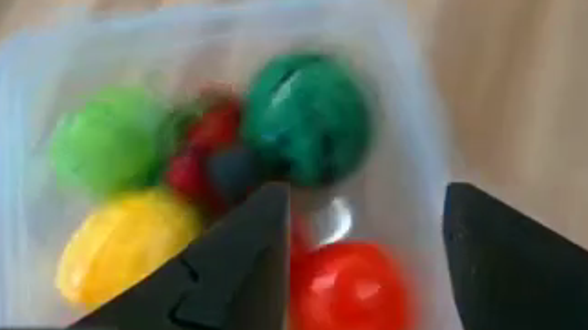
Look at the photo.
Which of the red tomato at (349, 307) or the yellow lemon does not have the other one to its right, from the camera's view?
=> The red tomato
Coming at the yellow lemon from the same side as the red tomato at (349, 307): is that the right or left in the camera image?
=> Right
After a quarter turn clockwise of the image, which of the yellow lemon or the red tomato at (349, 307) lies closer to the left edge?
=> The red tomato
